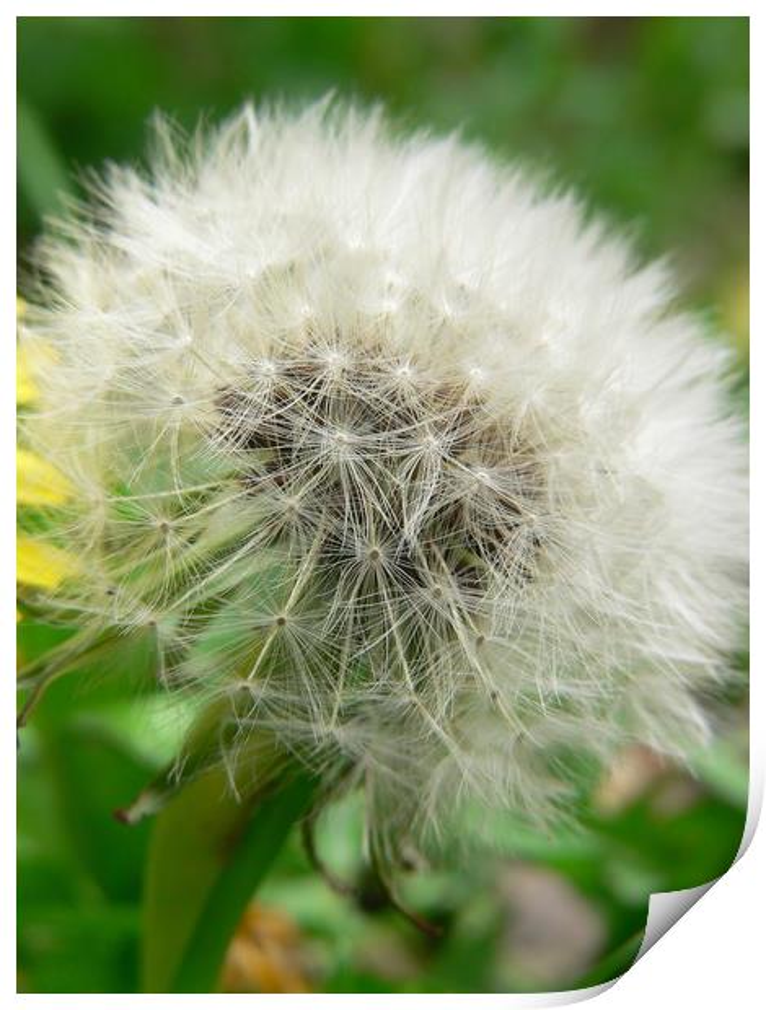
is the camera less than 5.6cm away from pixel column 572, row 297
No
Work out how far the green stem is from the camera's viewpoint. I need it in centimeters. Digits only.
12.6
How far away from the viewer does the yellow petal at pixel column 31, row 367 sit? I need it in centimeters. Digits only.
12.8
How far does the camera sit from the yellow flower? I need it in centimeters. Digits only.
12.6
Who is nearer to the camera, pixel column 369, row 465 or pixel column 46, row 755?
pixel column 369, row 465
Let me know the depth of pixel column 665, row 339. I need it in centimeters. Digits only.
13.3
